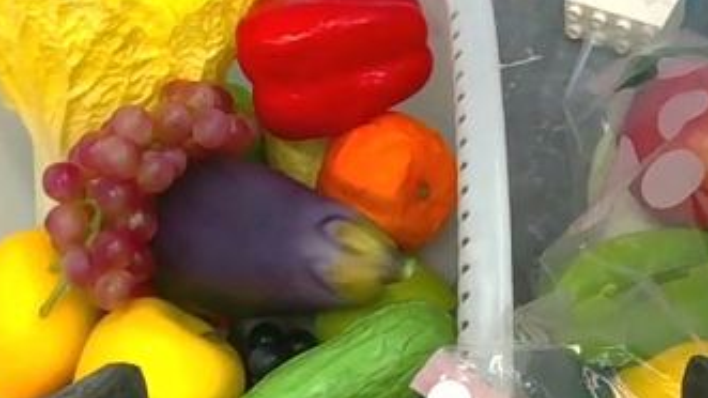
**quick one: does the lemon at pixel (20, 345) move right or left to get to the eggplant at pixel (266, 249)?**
right

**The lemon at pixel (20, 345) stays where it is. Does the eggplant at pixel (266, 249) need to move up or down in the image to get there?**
down

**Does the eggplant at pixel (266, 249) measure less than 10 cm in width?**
yes

